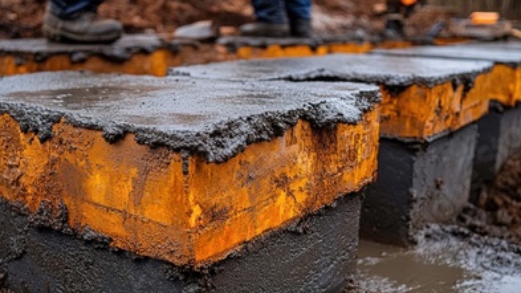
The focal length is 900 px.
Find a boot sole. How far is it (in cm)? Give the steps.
Pixel: (78, 37)
Opposite edges: (43, 32), (119, 37)
Size in the image = sqrt((119 - 43)^2 + (37 - 32)^2) = 76 px
Actual size ≈ 27.1 cm
Distance from the camera = focal length * actual size / size in the image = 900 * 27.1 / 76 = 320.9 cm
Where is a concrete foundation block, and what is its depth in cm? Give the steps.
Pixel: (418, 186)
Opposite edges: (362, 236), (476, 133)
Size in the image = sqrt((476 - 362)^2 + (236 - 133)^2) = 154 px
Actual size ≈ 42.1 cm
Distance from the camera = focal length * actual size / size in the image = 900 * 42.1 / 154 = 246.0 cm
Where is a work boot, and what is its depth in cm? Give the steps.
Pixel: (265, 29)
Opposite edges: (240, 29), (289, 31)
Size in the image = sqrt((289 - 240)^2 + (31 - 29)^2) = 49 px
Actual size ≈ 22.4 cm
Distance from the camera = focal length * actual size / size in the image = 900 * 22.4 / 49 = 411.4 cm
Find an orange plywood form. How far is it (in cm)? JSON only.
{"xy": [154, 173], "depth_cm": 165.9}
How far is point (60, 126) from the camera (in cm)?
177.3
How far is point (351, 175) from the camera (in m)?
1.96
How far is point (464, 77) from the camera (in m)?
2.46
